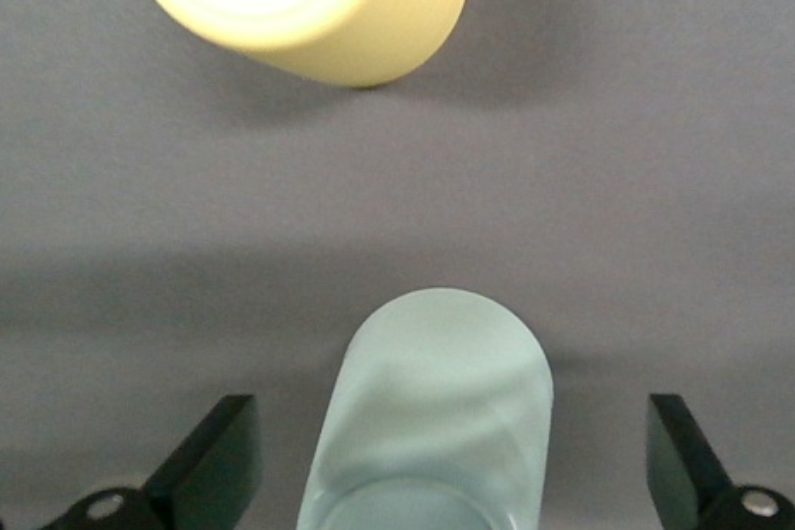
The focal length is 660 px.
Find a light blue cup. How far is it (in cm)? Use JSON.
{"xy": [423, 491], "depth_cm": 14.7}
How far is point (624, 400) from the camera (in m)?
0.234
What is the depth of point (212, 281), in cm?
22.8
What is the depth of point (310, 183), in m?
0.222
